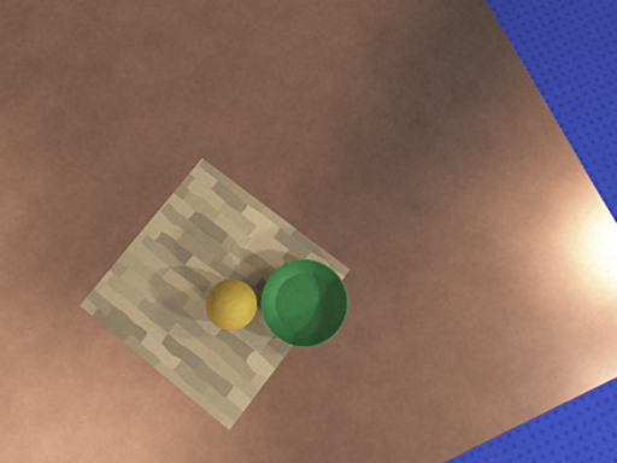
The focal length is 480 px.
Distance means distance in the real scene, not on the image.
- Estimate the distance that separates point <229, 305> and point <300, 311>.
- about 10.6 centimeters
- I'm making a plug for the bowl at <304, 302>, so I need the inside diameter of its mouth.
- about 11.2 centimeters
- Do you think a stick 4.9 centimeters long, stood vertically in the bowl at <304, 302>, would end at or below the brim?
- no
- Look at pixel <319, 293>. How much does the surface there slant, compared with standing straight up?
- about 90°
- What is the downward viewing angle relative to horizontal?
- about 80°
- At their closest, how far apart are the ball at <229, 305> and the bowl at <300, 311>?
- about 0.6 centimeters
